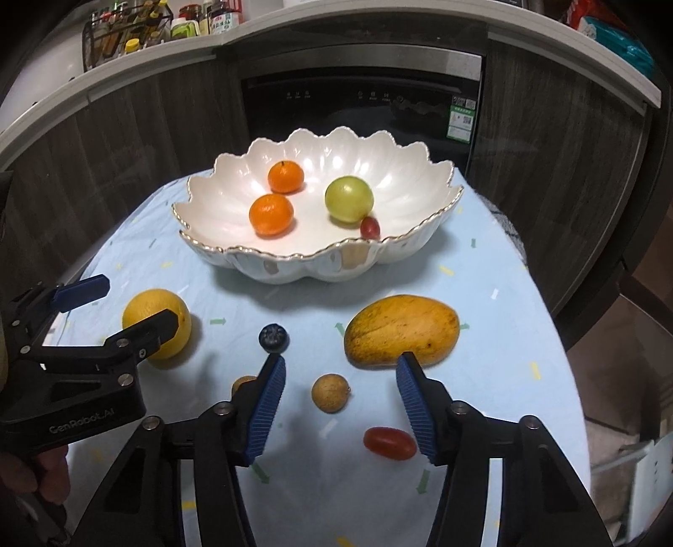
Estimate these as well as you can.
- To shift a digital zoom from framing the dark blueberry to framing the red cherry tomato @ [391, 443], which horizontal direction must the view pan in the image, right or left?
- right
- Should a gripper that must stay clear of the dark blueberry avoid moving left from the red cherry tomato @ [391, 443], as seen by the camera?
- yes
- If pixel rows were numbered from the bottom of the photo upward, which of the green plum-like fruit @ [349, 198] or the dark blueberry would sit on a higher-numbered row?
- the green plum-like fruit
